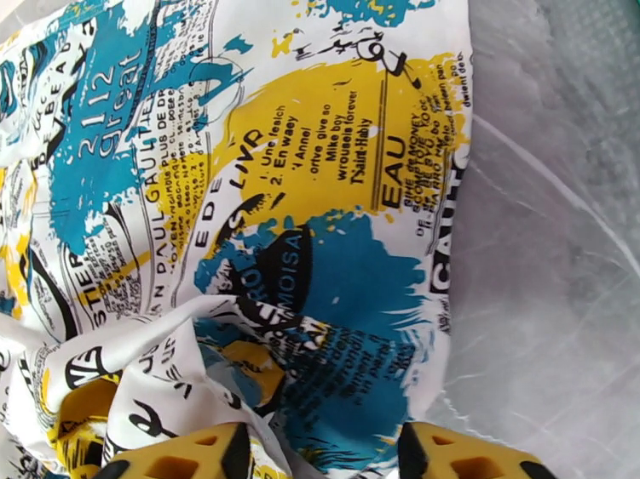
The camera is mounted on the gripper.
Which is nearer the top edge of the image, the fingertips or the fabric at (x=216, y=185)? the fabric at (x=216, y=185)
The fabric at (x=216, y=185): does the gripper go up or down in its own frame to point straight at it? up
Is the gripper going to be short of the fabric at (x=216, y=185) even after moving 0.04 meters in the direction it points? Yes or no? yes
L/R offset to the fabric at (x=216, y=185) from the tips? left by 0.047 meters
